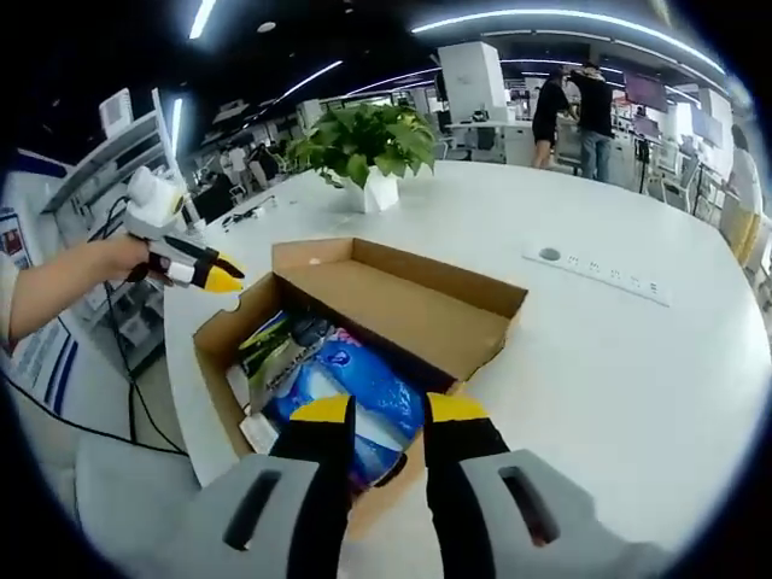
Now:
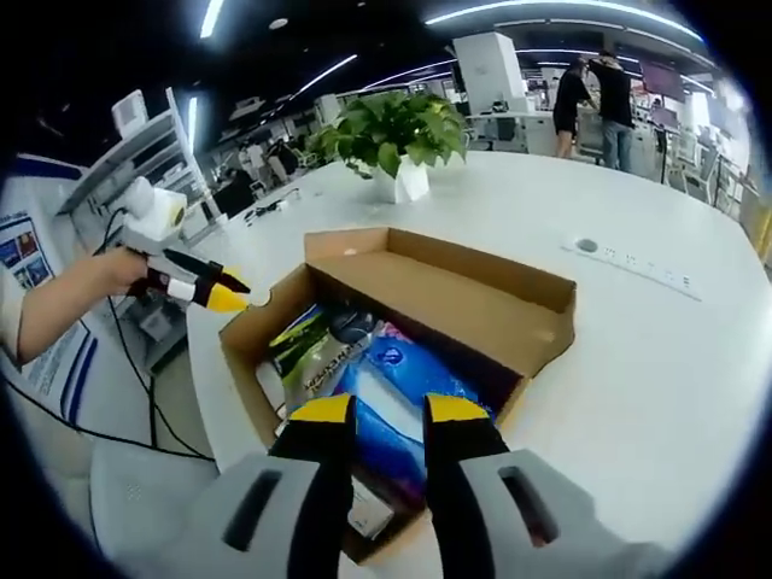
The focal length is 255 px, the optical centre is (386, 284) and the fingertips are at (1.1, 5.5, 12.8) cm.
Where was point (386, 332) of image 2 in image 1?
[338, 336]
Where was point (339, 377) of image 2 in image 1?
[295, 377]
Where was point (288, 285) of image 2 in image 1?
[256, 292]
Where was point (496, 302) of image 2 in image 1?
[448, 309]
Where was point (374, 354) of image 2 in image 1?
[324, 355]
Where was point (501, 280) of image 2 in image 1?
[456, 289]
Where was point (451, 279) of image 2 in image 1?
[410, 288]
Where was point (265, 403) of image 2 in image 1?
[234, 403]
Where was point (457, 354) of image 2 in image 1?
[400, 357]
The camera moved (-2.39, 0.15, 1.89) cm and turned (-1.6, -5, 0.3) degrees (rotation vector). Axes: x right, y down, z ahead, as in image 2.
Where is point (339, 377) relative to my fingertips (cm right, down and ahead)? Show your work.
In image 1: (295, 377)
Lens distortion: too large to triangulate
Estimated depth ≈ 19.0 cm
Right of the camera ≈ -3.8 cm
Down from the camera ≈ 7.4 cm
Offset = (right, down, depth) − fingertips = (-3.8, 7.4, 19.0) − (1.1, 5.5, 12.8) = (-4.9, 1.9, 6.2) cm
If I closed now, would that point be between the fingertips? no
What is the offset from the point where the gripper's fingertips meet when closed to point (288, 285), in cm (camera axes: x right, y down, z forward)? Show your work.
In image 1: (256, 292)
Lens distortion: small
Without the rotation = (256, 292) rotated by (1.6, 5, -0.3) degrees = (283, 285)
Disparity in x = 283 − 288 = -5 px, too small to triangulate
Estimated depth ≈ 31.7 cm
Right of the camera ≈ -12.9 cm
Down from the camera ≈ 0.1 cm
Offset = (right, down, depth) − fingertips = (-12.9, 0.1, 31.7) − (1.1, 5.5, 12.8) = (-14.0, -5.4, 18.9) cm
If I closed now, would that point be between the fingertips? no
